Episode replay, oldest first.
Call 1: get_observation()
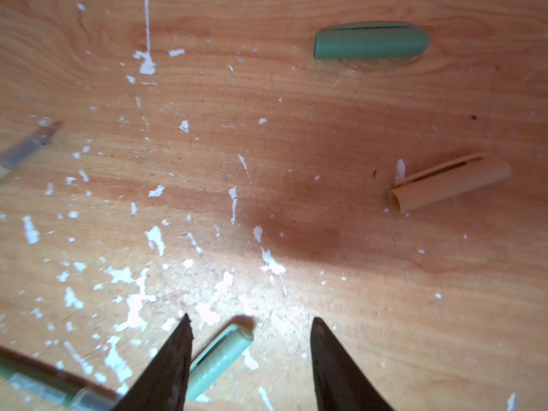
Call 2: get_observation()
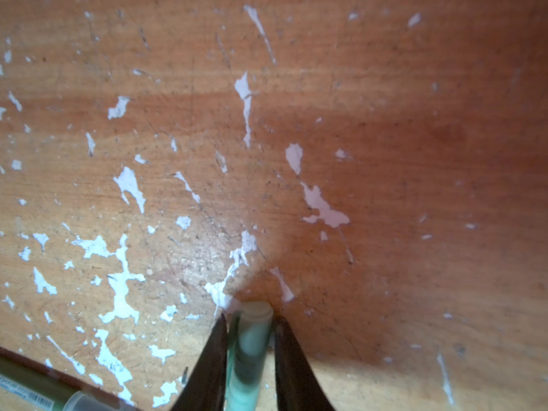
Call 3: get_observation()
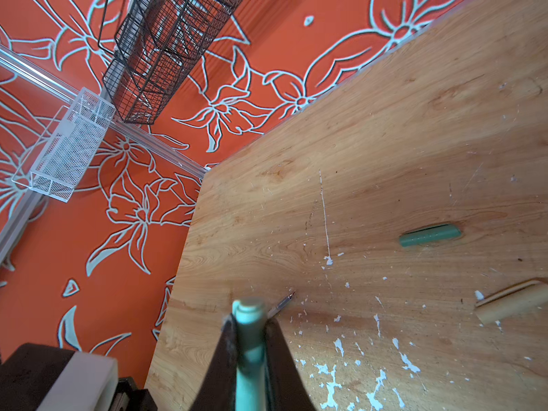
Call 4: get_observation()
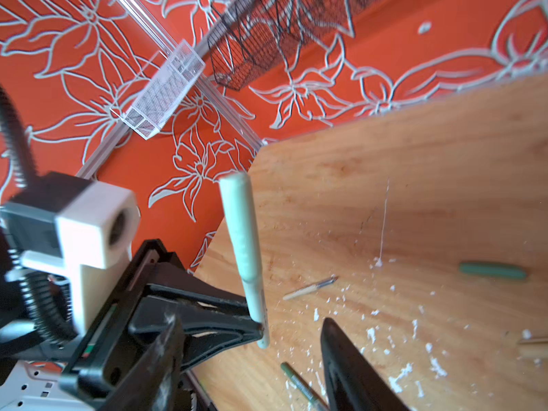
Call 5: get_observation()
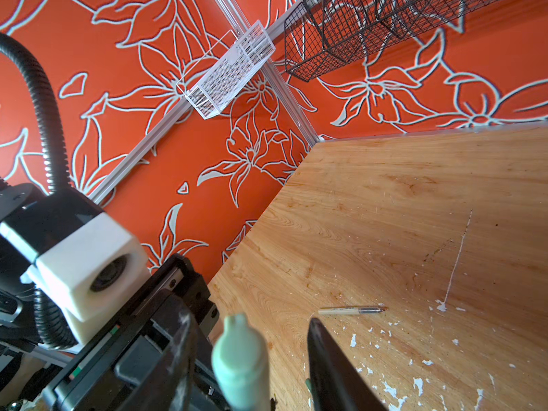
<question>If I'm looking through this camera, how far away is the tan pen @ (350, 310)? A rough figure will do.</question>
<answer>around 43 centimeters</answer>
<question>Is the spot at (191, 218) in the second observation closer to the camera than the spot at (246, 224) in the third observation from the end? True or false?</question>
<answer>true</answer>
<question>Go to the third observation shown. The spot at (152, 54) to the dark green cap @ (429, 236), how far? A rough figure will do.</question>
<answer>around 64 centimeters</answer>
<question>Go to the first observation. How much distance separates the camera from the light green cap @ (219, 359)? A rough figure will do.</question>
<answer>around 15 centimeters</answer>
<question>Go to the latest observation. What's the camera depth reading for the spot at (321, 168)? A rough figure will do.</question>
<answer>around 79 centimeters</answer>
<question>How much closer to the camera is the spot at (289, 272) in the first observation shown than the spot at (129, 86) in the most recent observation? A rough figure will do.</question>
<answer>44 centimeters</answer>
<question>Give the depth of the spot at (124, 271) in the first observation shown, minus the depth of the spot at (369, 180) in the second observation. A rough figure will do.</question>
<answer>7 centimeters</answer>
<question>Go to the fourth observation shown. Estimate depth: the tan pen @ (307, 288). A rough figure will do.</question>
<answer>around 46 centimeters</answer>
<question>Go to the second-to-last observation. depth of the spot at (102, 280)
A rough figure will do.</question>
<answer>around 13 centimeters</answer>
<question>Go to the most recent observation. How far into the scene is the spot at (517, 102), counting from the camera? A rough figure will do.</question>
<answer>around 48 centimeters</answer>
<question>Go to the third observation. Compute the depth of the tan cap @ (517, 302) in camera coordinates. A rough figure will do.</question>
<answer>around 22 centimeters</answer>
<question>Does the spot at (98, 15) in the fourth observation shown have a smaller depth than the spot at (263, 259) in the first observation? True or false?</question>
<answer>false</answer>
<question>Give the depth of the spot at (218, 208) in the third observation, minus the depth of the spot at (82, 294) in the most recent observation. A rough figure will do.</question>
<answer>62 centimeters</answer>
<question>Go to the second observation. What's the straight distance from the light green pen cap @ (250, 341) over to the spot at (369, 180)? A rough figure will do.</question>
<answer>around 7 centimeters</answer>
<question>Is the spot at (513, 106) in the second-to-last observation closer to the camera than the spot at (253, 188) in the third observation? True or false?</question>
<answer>true</answer>
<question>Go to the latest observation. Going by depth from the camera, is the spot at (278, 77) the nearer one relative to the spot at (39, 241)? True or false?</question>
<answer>false</answer>
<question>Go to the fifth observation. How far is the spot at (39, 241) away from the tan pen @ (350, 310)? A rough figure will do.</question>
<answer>around 45 centimeters</answer>
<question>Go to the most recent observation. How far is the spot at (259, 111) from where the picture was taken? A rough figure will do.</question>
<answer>around 82 centimeters</answer>
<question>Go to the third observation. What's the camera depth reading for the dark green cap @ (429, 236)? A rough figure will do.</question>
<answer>around 29 centimeters</answer>
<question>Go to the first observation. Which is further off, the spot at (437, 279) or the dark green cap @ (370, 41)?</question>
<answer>the spot at (437, 279)</answer>
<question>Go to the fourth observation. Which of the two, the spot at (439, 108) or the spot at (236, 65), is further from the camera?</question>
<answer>the spot at (236, 65)</answer>
